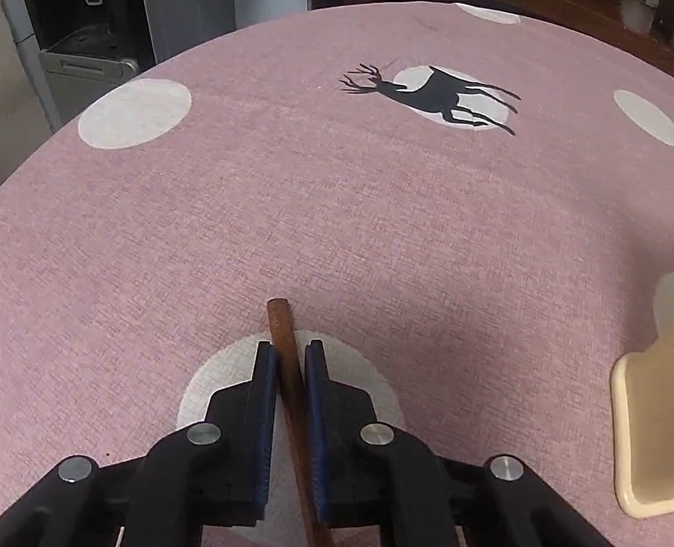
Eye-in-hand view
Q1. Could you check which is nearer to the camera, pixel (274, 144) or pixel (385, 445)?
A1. pixel (385, 445)

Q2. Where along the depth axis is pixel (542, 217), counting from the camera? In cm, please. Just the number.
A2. 17.9

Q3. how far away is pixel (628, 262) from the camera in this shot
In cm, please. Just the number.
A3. 16.7

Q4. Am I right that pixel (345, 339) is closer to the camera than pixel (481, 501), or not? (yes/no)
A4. No

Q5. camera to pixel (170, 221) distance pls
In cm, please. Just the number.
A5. 16.5

